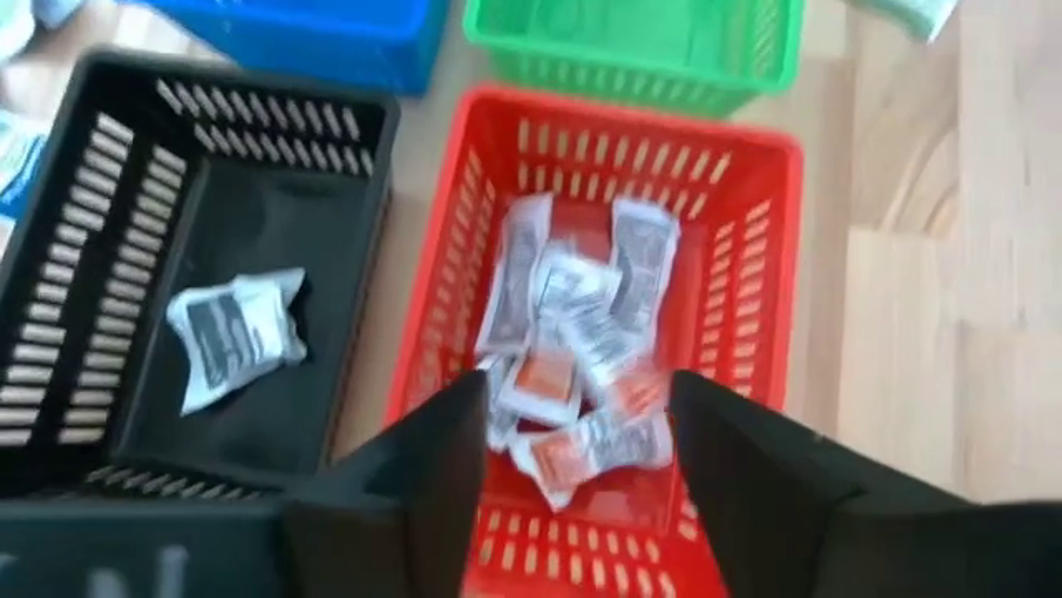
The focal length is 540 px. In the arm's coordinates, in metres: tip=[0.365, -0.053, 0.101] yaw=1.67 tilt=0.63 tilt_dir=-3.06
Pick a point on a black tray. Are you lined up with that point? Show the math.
Black tray: at (98, 482)
Where the gripper would land if lowered straight down: (563, 425)
Offset right in the image ≈ -0.162 m
Offset up in the image ≈ -0.019 m
Image right, in the arm's axes = (cos(yaw), sin(yaw)) = (cos(1.67), sin(1.67)) = (-0.099, 0.995)
Image up, in the arm's axes = (-sin(yaw), cos(yaw)) = (-0.995, -0.099)
Move = offset right · image right + offset up · image up = -0.162 · (-0.099, 0.995) + (-0.019) · (-0.995, -0.099) = (0.035, -0.159) m
Target = tip + move = (0.365, -0.053) + (0.035, -0.159) = (0.400, -0.212) m
Distance to move = √(0.035² + (-0.159)²) = 0.163 m
Lined up (within 0.02 m)? 0.163 ≥ 0.02, so no
